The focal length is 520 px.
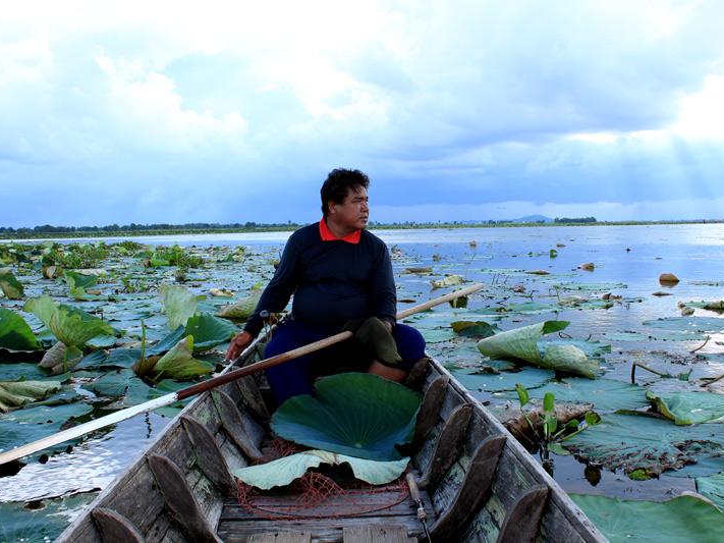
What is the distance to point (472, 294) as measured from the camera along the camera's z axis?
25.3 ft

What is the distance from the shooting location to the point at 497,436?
61.8 inches

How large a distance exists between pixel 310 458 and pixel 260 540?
292mm

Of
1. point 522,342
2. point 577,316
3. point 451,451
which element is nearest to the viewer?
point 451,451

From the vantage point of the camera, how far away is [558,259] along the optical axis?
14773mm

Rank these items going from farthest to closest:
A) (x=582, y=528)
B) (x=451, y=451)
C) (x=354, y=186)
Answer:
(x=354, y=186)
(x=451, y=451)
(x=582, y=528)

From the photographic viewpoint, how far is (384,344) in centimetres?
255

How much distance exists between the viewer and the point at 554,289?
793 centimetres

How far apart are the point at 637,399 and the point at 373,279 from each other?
160 cm

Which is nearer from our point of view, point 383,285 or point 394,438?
point 394,438

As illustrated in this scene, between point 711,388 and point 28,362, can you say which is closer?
point 711,388

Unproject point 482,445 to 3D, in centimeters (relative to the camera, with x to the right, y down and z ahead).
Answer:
(36, 53, 156)

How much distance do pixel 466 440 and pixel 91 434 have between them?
2001mm

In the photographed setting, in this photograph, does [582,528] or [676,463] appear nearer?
[582,528]

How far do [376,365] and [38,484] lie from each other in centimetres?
157

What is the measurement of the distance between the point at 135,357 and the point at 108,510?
273 cm

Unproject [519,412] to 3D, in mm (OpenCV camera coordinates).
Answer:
(793, 706, 2584)

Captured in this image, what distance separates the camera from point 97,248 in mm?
17066

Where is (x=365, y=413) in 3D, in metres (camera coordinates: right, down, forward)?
(0.01, 0.61, 2.25)

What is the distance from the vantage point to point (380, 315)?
2.76m

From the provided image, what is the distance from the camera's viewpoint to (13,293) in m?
6.55

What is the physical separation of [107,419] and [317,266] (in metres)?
1.30

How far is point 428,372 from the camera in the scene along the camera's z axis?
2.68m
